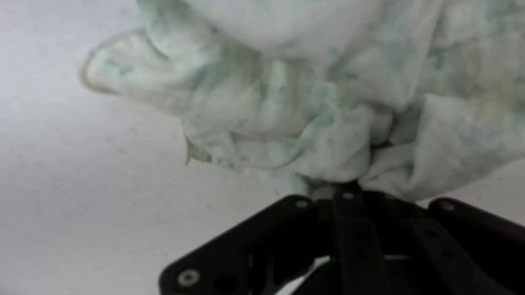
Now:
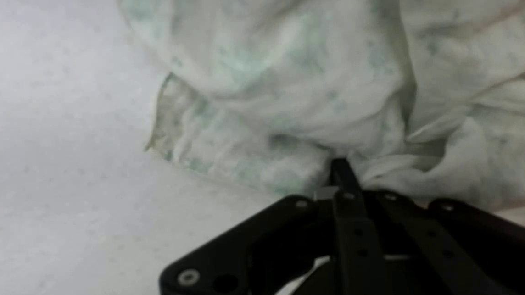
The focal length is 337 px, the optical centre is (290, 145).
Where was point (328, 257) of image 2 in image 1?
on the gripper
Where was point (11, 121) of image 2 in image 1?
out of view
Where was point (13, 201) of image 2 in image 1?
out of view
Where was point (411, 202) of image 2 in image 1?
on the gripper
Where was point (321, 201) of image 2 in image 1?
on the gripper
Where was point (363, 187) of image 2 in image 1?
on the gripper
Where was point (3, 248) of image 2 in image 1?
out of view
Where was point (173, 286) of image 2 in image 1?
on the gripper
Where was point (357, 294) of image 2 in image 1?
on the gripper
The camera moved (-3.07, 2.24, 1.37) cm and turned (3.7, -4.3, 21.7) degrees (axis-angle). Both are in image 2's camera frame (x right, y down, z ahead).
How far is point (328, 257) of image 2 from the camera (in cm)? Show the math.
Same point in image 1: it moves with the camera, so can't triangulate
Estimated depth ≈ 12.6 cm
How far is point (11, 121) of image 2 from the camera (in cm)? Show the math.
Same point in image 1: out of view, so can't triangulate
Estimated depth ≈ 15.0 cm
